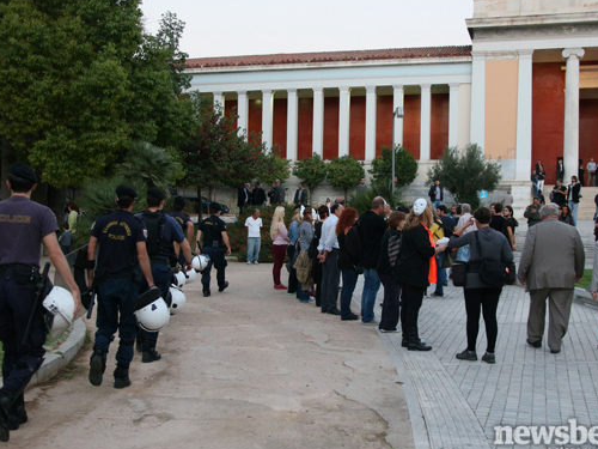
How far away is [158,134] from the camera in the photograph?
2476cm

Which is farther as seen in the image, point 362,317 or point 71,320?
point 362,317

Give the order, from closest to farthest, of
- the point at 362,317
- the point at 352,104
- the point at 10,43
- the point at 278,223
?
1. the point at 362,317
2. the point at 278,223
3. the point at 10,43
4. the point at 352,104

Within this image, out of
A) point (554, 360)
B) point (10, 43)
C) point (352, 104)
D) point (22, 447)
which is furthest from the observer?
point (352, 104)

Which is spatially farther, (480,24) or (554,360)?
(480,24)

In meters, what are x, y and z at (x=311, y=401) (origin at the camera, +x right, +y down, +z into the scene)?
(0.11, 1.58, 5.98)

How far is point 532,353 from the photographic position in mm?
8299

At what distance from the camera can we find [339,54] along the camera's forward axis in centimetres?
4487

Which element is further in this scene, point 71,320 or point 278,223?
point 278,223

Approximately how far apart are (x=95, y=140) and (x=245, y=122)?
83.2ft

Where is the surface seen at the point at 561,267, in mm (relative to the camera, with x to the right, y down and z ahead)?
(3263, 535, 8291)

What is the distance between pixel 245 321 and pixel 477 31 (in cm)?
3340

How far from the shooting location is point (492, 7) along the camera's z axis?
3832 centimetres

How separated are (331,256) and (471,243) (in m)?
3.68

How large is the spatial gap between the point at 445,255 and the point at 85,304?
872 centimetres

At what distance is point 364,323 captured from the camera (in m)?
10.5

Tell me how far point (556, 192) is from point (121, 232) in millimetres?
19289

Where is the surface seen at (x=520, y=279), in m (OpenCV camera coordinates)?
(2.85, 0.71, 8.56)

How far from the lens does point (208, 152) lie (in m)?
30.8

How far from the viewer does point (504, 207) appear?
687 inches

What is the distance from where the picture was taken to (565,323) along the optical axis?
829cm

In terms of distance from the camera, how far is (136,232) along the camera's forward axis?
21.4 feet

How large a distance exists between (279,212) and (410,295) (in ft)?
23.9
